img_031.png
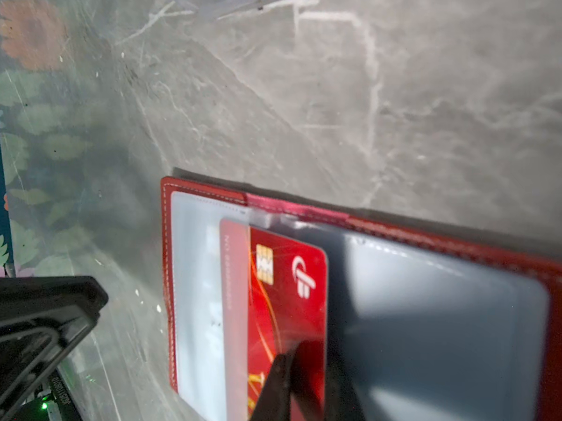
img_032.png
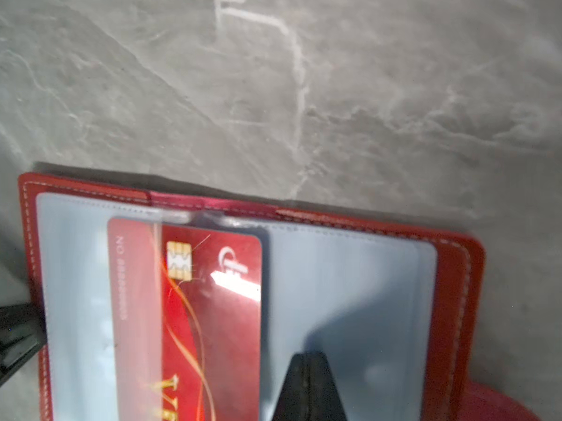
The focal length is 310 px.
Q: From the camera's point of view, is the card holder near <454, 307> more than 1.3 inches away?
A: Yep
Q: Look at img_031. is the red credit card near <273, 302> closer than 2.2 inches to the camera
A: Nope
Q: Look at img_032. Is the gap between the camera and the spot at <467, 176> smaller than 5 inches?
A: Yep
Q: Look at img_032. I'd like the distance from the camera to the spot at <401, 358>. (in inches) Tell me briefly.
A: Approximately 3.6 inches.
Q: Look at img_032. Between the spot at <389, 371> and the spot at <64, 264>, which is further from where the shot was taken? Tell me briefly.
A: I think the spot at <64, 264>.
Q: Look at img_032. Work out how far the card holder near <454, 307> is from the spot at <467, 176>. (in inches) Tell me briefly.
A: ~1.3 inches
